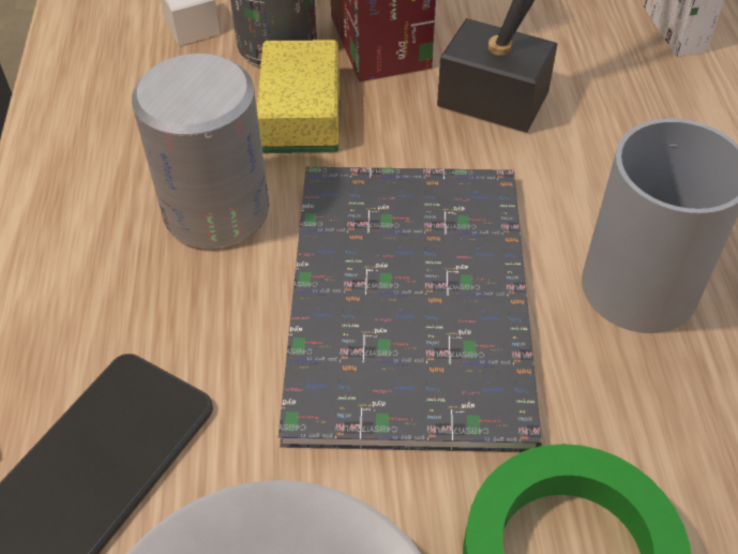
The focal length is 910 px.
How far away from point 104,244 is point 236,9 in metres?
0.217

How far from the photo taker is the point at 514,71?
2.144 feet

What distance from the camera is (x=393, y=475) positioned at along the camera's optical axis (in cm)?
51.0

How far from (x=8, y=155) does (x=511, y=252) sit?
0.375 metres

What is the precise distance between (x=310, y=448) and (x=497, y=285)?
0.159 meters

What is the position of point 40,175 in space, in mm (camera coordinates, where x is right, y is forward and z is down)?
(-238, 661, -74)

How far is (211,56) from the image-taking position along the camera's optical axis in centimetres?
57.0

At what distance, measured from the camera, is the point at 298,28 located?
2.327 ft

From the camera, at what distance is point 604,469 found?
484 millimetres

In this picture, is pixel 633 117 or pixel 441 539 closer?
pixel 441 539

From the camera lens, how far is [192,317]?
1.901 ft

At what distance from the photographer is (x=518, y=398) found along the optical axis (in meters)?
0.526

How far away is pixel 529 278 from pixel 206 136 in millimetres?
227

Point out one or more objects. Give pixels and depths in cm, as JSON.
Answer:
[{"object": "sponge", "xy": [299, 96], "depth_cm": 65.7}, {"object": "cube", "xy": [189, 11], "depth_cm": 73.4}, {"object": "mug", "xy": [656, 239], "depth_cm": 50.5}]

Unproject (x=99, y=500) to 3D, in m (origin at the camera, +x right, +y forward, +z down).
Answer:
(-0.146, 0.493, 0.121)

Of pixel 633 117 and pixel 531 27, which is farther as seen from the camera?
pixel 531 27

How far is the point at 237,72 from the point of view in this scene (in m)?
0.560

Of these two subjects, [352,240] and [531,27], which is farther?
[531,27]
